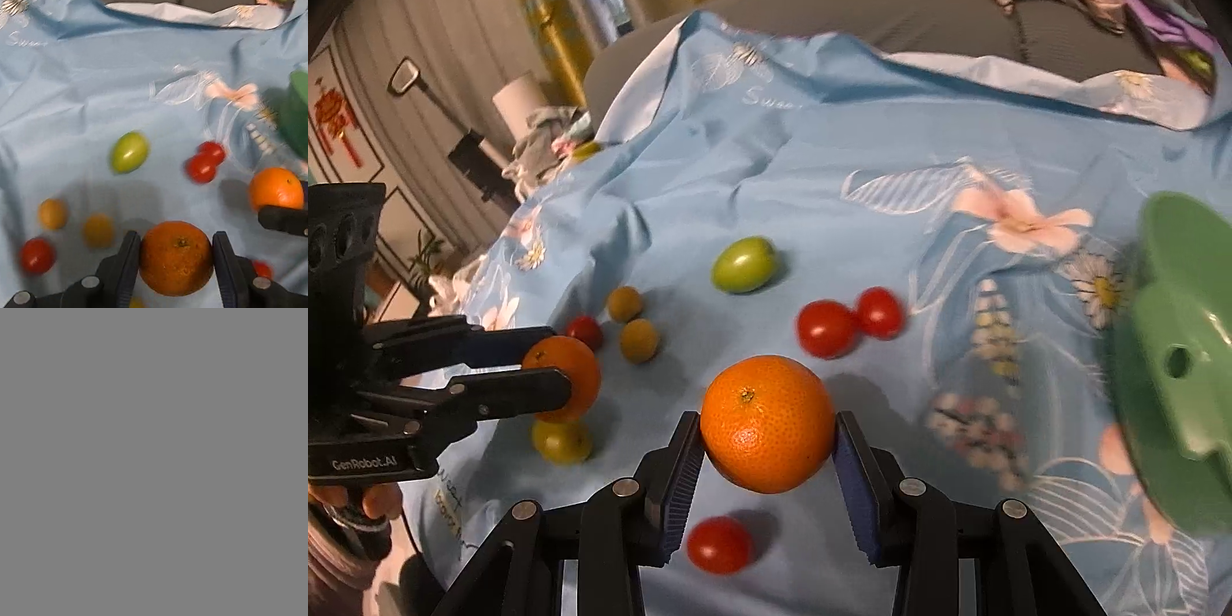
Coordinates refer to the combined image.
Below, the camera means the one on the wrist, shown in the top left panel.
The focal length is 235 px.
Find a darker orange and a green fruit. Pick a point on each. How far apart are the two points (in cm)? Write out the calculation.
Darker orange: at (176, 258), depth ≈ 10.6 cm
Green fruit: at (129, 151), depth ≈ 21.0 cm
Difference across the image ≈ 7.6 cm
Depth difference = 21.0 − 10.6 = 10.4 cm
Straight-line distance = √(difference across the image² + depth difference²) = √(7.6² + 10.4²) = 12.9 cm
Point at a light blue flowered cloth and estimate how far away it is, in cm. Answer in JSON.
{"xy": [56, 89], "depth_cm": 23.4}
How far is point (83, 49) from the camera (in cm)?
34.7
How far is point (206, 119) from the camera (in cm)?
28.8
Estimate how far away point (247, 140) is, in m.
0.267
